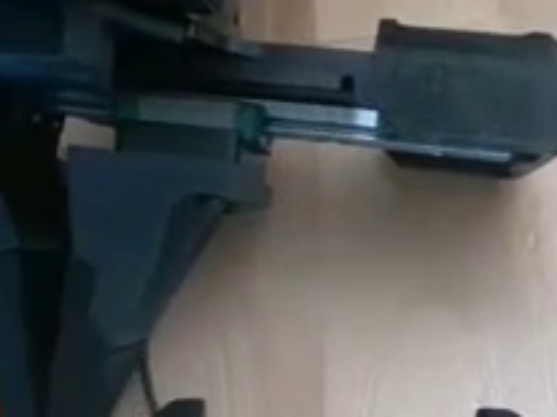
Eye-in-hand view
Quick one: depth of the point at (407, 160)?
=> roughly 6.9 inches
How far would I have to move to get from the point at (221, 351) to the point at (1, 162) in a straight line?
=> roughly 2.5 inches
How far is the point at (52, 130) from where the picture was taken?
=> roughly 6.8 inches
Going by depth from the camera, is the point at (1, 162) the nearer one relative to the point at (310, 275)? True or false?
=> true
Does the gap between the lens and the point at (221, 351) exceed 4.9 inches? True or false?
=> true
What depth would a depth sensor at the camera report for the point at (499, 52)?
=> roughly 5.9 inches
